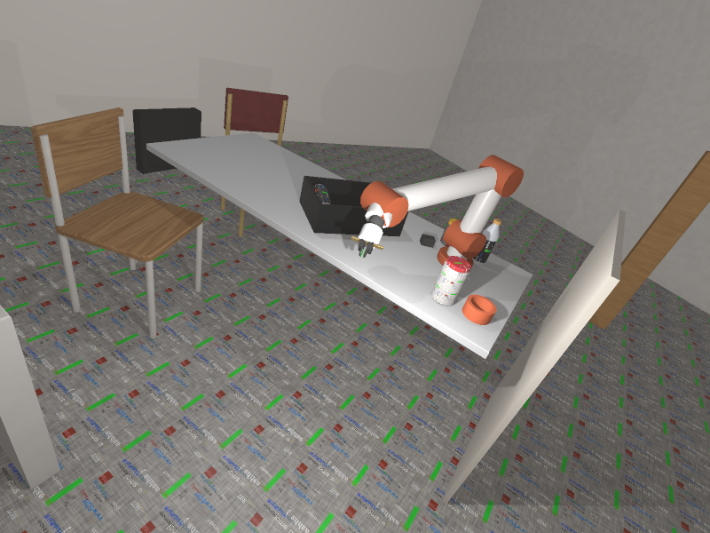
Figure out whether the point at [323, 196] or the point at [411, 207] is nearer the camera. Reply in plain English.
I'd say the point at [411, 207].
Roughly how far is the point at [123, 439] from the point at [313, 180] in the actual scene? Report lengths in feet. Roughly is fine. Reply in plain English.
Estimated: 4 feet.
the depth at the jar at pixel [451, 280]? Report lengths in feet. Roughly is fine. Reply in plain English.
4 feet.
For the bottle at pixel [489, 242] and the point at [357, 289], whose distance to the camera is larger? Reply in plain English.
The point at [357, 289] is deeper.
Can you tell how far the point at [313, 180] is from the camera? Report lengths in feet. Roughly is fine. Reply in plain English.
Its depth is about 5 feet.
Say the depth of the point at [242, 514]. Report lengths in feet. Roughly is fine. Reply in plain English.
4 feet from the camera.
depth from camera for the point at [123, 439]
Report lengths in feet. Roughly is fine. Reply in plain English.
5 feet.
